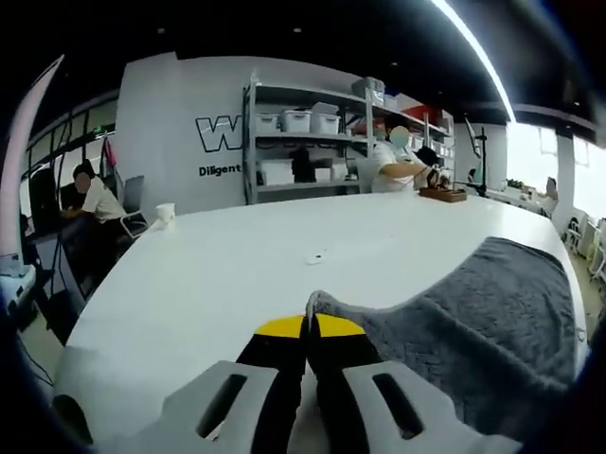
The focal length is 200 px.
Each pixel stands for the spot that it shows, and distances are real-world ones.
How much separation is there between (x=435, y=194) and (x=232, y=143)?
2.26 metres

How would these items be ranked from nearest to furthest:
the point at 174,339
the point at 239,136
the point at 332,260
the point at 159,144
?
the point at 174,339
the point at 332,260
the point at 159,144
the point at 239,136

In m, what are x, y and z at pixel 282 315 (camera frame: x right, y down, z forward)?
(-0.031, 0.114, 0.239)

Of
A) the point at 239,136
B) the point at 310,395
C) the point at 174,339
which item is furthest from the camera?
the point at 239,136

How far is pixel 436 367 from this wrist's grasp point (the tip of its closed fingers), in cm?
16.3

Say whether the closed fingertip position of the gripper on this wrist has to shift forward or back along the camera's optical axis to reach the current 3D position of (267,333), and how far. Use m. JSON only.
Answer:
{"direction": "back", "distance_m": 0.036}

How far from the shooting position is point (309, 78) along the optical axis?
2.38 m

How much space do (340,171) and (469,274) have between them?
8.196 feet

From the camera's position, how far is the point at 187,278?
1.015 feet

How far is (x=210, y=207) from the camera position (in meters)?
2.33

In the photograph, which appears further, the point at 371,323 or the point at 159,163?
the point at 159,163

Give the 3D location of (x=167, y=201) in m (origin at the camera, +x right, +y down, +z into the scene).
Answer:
(-1.693, -0.306, 1.996)

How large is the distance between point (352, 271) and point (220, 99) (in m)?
2.62

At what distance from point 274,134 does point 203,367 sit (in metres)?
2.04

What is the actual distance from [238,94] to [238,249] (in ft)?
8.20

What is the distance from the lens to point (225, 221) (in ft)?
2.15

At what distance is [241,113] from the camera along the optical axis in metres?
2.16

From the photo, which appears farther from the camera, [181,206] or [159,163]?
[181,206]

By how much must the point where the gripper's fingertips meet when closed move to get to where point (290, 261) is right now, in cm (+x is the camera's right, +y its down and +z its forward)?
(-2.9, 1.6, 25.8)

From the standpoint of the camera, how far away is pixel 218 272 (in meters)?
0.34

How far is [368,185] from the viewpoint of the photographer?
1.58 m

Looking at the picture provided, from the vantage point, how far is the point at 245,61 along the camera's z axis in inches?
76.09

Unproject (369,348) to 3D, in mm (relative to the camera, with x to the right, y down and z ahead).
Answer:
(28, 53, 73)

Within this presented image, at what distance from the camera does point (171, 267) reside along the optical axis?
34.4 cm

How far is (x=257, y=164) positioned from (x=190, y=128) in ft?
3.25

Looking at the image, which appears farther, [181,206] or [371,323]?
[181,206]

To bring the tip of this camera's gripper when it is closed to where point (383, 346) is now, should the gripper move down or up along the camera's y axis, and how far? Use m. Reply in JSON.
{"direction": "down", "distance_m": 0.079}
